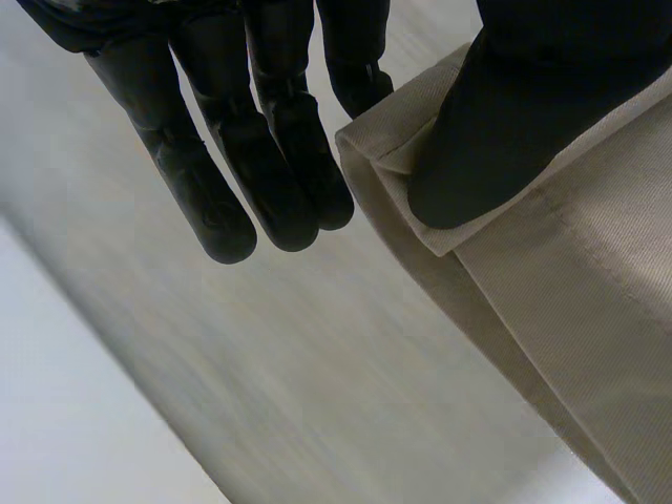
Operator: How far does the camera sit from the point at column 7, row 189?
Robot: 0.559 m
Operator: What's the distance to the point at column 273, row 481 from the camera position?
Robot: 0.529 m
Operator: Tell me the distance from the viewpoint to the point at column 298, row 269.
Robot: 0.532 m
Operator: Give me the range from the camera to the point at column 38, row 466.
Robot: 0.498 m
